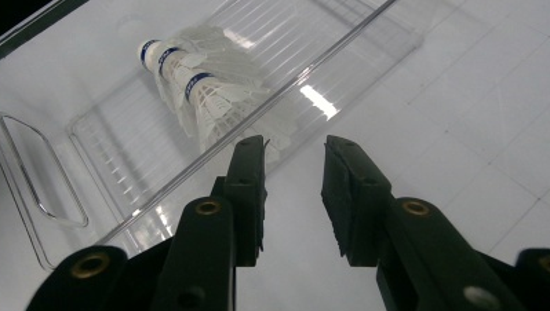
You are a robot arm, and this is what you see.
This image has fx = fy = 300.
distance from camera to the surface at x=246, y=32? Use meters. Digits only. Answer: 0.250
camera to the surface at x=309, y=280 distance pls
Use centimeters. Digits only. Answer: 17.3
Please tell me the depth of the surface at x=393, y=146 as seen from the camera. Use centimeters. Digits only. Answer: 19.4
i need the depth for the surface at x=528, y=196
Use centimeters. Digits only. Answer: 17.0
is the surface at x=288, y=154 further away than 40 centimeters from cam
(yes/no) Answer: No
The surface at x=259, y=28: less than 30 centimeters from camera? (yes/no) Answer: Yes
